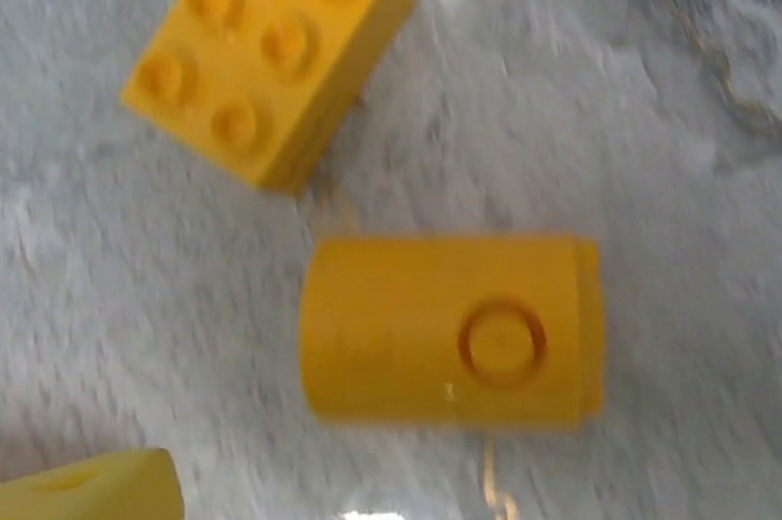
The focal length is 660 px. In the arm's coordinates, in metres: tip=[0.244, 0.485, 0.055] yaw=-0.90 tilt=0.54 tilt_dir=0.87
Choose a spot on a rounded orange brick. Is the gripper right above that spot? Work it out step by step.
Rounded orange brick: at (451, 330)
Where the gripper would land: (504, 420)
Offset right in the picture ~ -0.006 m
Offset up in the picture ~ 0.020 m
Picture right, in the arm's axes = (cos(yaw), sin(yaw)) = (cos(-0.90), sin(-0.90)) = (0.622, -0.783)
Picture up, in the arm's axes = (-sin(yaw), cos(yaw)) = (0.783, 0.622)
Move = offset right * picture right + offset up * picture up = -0.006 * (0.622, -0.783) + 0.020 * (0.783, 0.622) = (0.012, 0.017) m
New position = tip + move = (0.244, 0.485) + (0.012, 0.017) = (0.256, 0.502) m
Length of the move = sqrt(0.012**2 + 0.017**2) = 0.021 m
Lined up (within 0.02 m)? 0.021 >= 0.02, so no
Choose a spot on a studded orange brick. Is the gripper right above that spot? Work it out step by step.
Studded orange brick: at (267, 32)
Where the gripper would land: (504, 420)
Offset right in the picture ~ -0.037 m
Offset up in the picture ~ 0.070 m
Picture right, in the arm's axes = (cos(yaw), sin(yaw)) = (cos(-0.90), sin(-0.90)) = (0.622, -0.783)
Picture up, in the arm's axes = (-sin(yaw), cos(yaw)) = (0.783, 0.622)
Move = offset right * picture right + offset up * picture up = -0.037 * (0.622, -0.783) + 0.070 * (0.783, 0.622) = (0.032, 0.073) m
New position = tip + move = (0.244, 0.485) + (0.032, 0.073) = (0.276, 0.558) m
Length of the move = sqrt(0.032**2 + 0.073**2) = 0.080 m
Lined up (within 0.02 m)? 0.080 >= 0.02, so no
